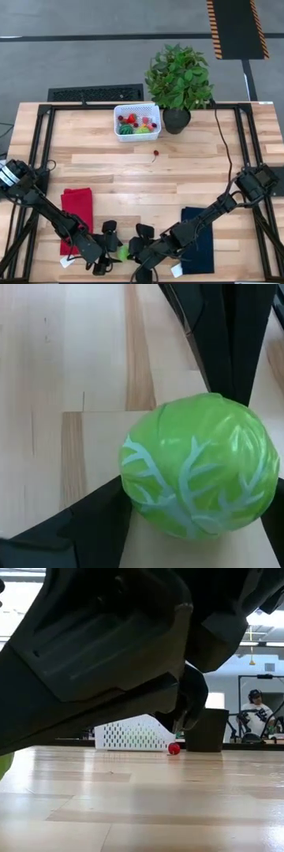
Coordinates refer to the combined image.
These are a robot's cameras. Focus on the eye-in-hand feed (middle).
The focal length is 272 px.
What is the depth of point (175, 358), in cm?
15.8
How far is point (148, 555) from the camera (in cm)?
10.5
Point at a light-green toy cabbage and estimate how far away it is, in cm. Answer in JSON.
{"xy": [199, 478], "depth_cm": 7.5}
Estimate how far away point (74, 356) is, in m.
0.144
